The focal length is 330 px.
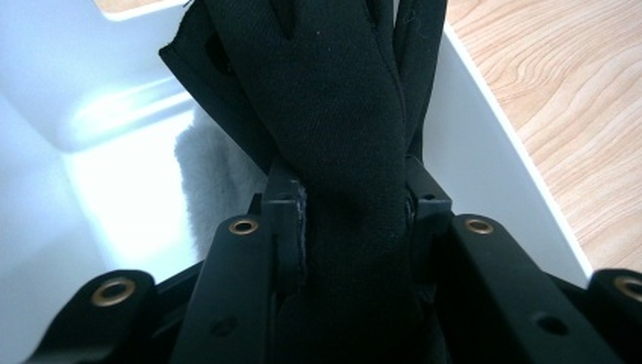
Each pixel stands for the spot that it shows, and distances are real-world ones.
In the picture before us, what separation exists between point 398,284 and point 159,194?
0.505ft

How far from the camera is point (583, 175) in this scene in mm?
270

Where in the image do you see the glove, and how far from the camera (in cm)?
(341,114), 8.6 cm

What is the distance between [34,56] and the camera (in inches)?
6.02

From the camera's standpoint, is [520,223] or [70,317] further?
[520,223]

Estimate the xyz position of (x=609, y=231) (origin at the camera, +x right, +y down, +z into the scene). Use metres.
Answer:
(0.234, 0.040, 0.262)

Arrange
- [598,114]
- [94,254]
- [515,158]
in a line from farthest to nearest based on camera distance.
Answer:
[598,114]
[94,254]
[515,158]

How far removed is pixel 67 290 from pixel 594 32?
1.511 ft

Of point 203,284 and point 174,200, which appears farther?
point 174,200

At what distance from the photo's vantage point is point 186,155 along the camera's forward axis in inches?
7.72

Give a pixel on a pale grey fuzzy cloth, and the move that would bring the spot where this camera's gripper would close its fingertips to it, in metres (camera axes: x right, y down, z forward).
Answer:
[215, 172], offset (-0.073, -0.012, 0.085)

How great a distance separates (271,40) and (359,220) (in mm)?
52

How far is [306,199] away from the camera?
0.292 ft

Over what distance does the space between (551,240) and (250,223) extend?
0.137m

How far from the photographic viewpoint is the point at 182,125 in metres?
0.200

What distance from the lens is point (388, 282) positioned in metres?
0.084

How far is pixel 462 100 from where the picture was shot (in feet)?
0.517

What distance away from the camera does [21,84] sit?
0.156m

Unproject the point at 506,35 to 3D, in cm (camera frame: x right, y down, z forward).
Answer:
(16.6, -12.9, 28.9)

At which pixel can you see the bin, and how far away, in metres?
[492,152], 0.154 metres
